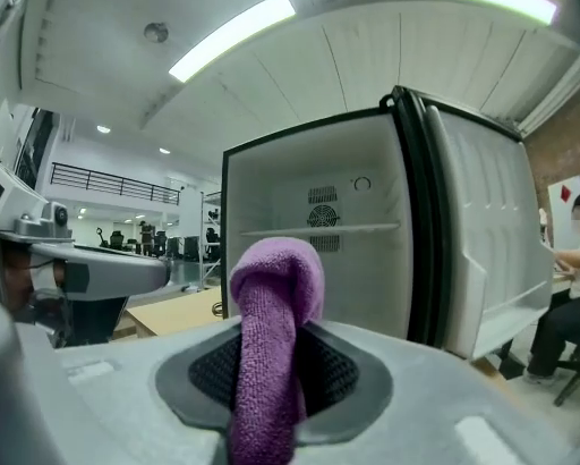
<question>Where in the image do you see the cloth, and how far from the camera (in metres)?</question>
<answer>(270,360), 0.06 meters</answer>
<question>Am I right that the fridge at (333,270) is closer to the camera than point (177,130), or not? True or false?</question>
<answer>True</answer>
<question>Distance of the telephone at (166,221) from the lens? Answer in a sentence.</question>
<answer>I can't tell, because I don't see any telephone.</answer>
